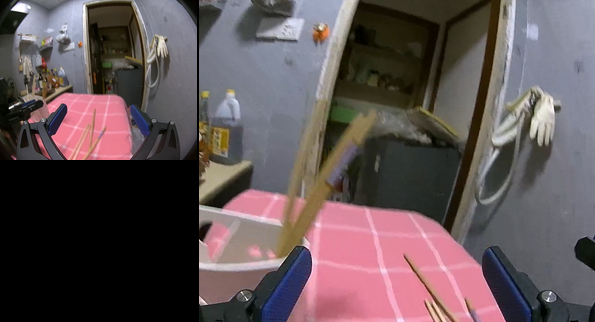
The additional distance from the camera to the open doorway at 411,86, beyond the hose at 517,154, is 1.29 m.
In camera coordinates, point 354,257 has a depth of 0.32 m.
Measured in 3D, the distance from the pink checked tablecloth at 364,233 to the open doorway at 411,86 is 1.94 m.
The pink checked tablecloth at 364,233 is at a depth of 0.40 m.
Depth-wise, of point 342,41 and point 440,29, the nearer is point 342,41.
